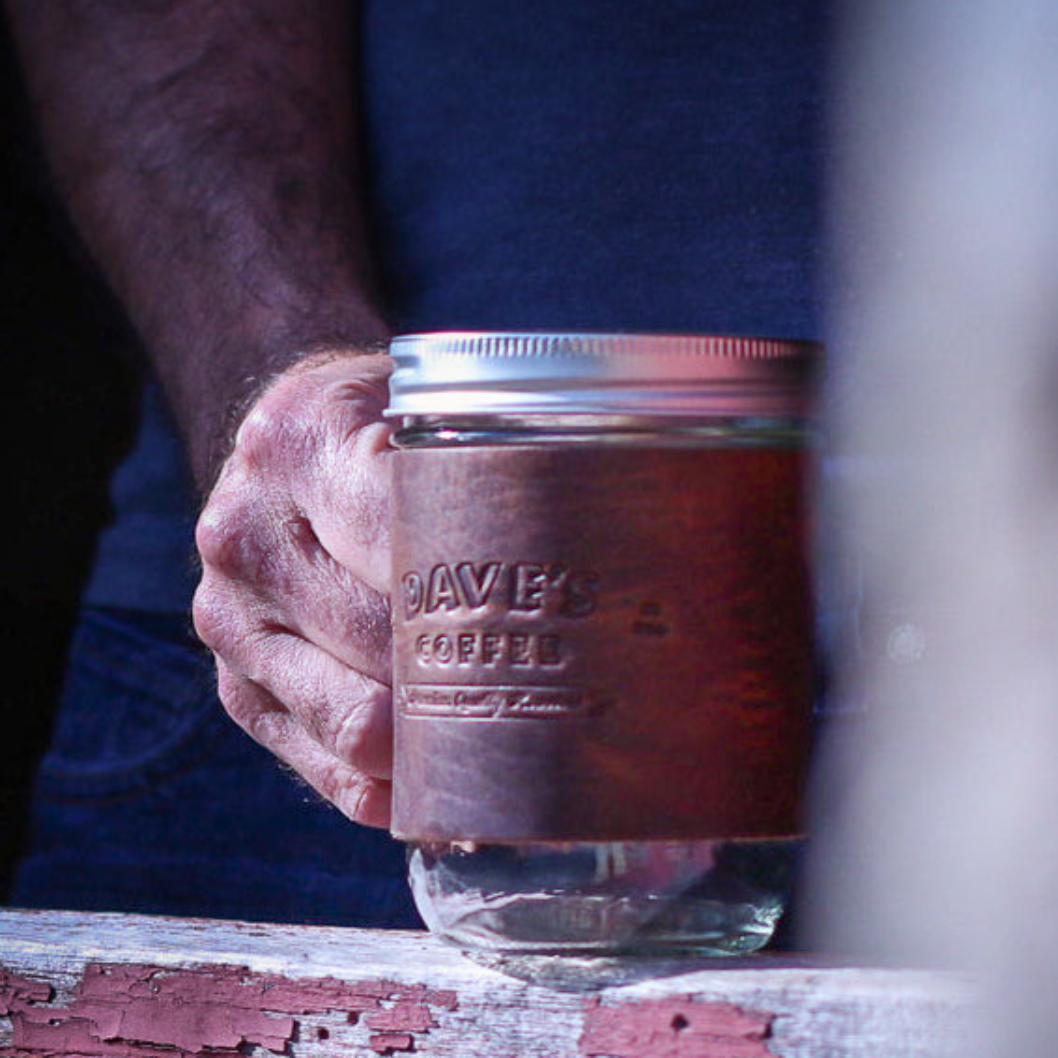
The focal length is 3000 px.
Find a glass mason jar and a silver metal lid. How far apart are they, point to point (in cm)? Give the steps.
Glass mason jar: at (600, 636), depth: about 61.1 cm
Silver metal lid: at (597, 374), depth: about 61.9 cm
Difference in the image plane: about 5.4 cm
Depth difference = 61.9 - 61.1 = 0.8 cm
Total distance = sqrt(difference in the image plane^2 + depth difference^2) = sqrt(5.4^2 + 0.8^2) = 5.5 cm
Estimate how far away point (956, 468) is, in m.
0.394
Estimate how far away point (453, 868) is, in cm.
67.1
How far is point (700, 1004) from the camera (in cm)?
62.1
